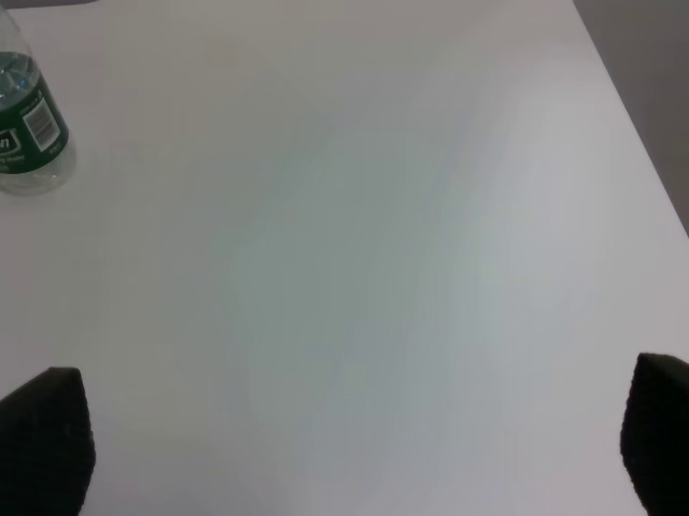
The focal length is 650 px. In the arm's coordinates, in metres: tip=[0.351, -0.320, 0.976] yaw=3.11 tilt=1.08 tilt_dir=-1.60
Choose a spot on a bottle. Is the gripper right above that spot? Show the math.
Bottle: pixel (27, 119)
Spot straight below the gripper: below the picture
Error right in the picture ≈ -0.188 m
Error up in the picture ≈ 0.254 m
Picture right, in the arm's axes = (cos(yaw), sin(yaw)) = (cos(3.11), sin(3.11)) = (-1.000, 0.032)
Picture up, in the arm's axes = (-sin(yaw), cos(yaw)) = (-0.032, -1.000)
Move = error right × picture right + error up × picture up = -0.188 × (-1.000, 0.032) + 0.254 × (-0.032, -1.000) = (0.180, -0.260) m
Goal = tip + move = (0.351, -0.320) + (0.180, -0.260) = (0.531, -0.580) m
Length of the move = √(0.180² + (-0.260)²) = 0.316 m
Lined up (within 0.02 m)? 0.316 ≥ 0.02, so no
